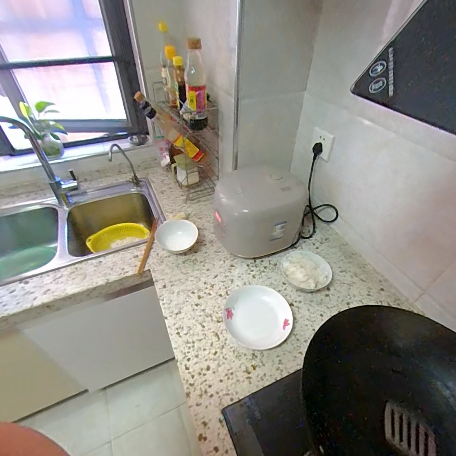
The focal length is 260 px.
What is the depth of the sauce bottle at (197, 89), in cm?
78.3
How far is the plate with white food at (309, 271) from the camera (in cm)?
74.6
